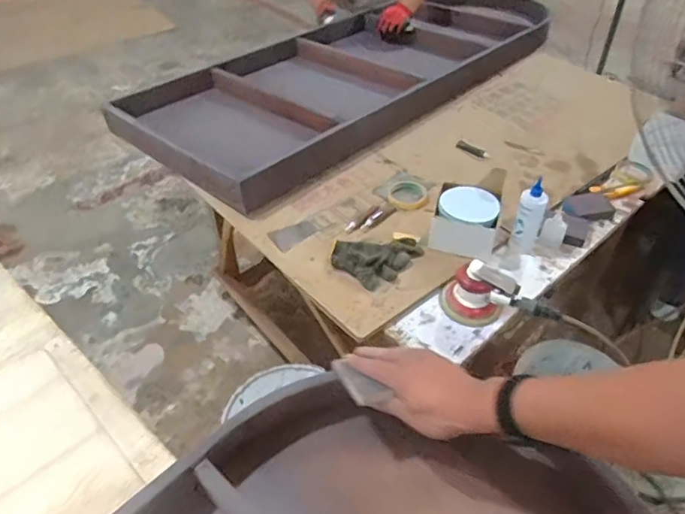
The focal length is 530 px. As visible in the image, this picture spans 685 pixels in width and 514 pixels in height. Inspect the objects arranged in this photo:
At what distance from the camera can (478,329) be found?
0.97 m

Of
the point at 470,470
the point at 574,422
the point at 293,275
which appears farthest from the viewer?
the point at 293,275

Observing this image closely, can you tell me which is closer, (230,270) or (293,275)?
(293,275)

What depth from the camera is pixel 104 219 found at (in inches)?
94.02

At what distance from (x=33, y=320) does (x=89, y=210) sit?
1433 mm

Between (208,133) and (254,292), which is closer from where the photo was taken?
(208,133)

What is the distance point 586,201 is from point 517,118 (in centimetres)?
41.7

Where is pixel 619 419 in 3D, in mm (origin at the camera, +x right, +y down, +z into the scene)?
(246, 145, 454)

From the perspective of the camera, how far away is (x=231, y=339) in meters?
1.91

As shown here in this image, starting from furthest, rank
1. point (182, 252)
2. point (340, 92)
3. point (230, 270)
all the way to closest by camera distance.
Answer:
point (182, 252) → point (230, 270) → point (340, 92)

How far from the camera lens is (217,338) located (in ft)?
6.28

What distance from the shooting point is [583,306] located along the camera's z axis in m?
1.94

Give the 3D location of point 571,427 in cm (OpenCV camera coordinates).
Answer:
(21.9, 16.3, 49.0)

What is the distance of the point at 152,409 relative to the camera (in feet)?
5.60

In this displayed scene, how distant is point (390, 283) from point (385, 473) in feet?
1.52

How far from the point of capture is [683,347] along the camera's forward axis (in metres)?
1.66

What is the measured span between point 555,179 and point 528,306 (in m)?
0.50

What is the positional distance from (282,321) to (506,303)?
3.747 feet

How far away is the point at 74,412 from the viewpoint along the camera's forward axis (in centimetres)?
94.0

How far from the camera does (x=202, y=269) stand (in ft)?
7.05

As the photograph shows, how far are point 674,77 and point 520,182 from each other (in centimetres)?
80.3

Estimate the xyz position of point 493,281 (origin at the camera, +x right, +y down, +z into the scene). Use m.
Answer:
(0.279, 0.045, 0.959)

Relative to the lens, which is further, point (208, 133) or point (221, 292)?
point (221, 292)
